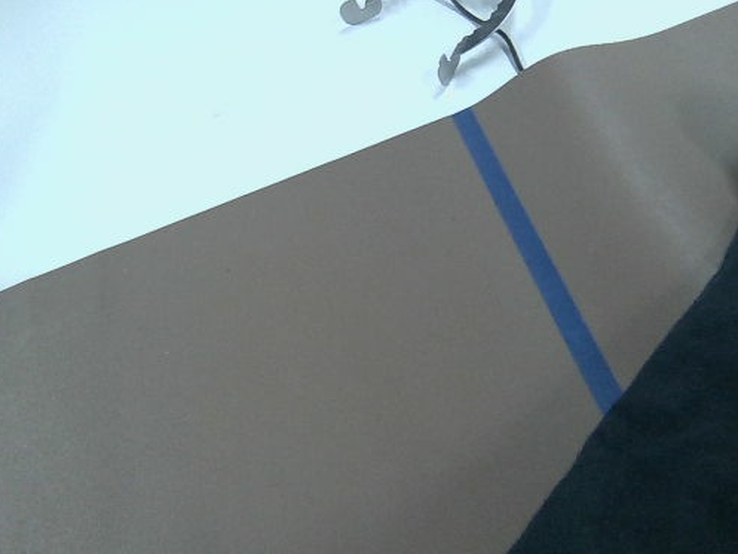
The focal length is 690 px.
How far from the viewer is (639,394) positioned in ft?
0.744

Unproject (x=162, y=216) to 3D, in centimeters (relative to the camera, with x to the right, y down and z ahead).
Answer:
(-14.8, -4.4, 49.8)

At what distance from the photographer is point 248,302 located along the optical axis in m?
0.310

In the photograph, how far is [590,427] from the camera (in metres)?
0.243

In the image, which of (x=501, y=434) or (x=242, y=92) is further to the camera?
(x=242, y=92)

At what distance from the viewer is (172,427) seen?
0.944 feet

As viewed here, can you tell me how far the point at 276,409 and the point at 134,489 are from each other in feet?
0.210

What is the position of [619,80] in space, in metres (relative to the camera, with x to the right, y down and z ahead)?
(0.117, -0.092, 0.318)

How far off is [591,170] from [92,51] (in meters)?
0.510

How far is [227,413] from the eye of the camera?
0.284m

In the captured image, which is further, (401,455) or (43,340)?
(43,340)

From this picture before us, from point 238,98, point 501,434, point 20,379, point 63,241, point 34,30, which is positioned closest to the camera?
point 501,434

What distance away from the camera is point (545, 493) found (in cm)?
23.6

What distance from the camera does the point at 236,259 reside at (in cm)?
32.5

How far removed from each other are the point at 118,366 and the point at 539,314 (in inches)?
7.28

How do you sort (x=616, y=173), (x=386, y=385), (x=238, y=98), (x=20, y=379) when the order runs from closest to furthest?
(x=386, y=385) < (x=616, y=173) < (x=20, y=379) < (x=238, y=98)

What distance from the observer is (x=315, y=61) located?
0.547 meters

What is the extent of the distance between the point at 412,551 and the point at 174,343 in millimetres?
139

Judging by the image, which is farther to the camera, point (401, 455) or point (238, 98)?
point (238, 98)

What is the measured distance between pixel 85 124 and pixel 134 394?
1.167 feet

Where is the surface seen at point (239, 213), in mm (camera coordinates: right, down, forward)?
(-63, -31, 339)

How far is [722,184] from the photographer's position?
27.8 cm

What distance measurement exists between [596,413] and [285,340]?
0.128 metres
